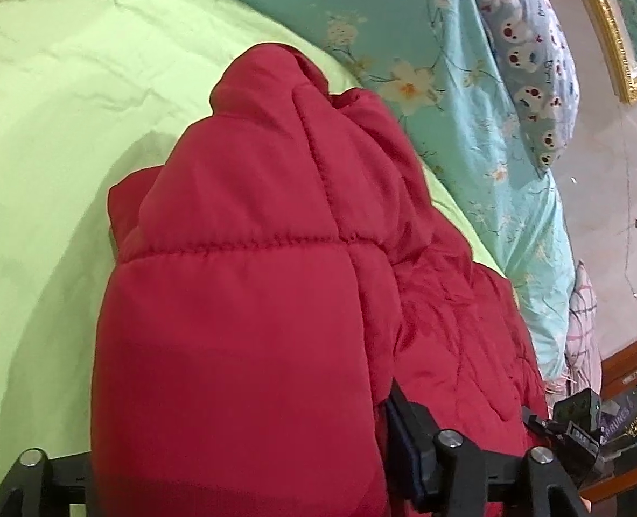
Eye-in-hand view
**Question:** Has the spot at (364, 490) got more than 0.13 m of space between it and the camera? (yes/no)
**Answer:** no

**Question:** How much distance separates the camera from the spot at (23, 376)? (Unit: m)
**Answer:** 0.086

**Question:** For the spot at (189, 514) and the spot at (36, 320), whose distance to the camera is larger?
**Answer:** spot at (36, 320)

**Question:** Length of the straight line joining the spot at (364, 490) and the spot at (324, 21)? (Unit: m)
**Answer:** 0.552

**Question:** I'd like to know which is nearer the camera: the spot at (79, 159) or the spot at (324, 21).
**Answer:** spot at (79, 159)

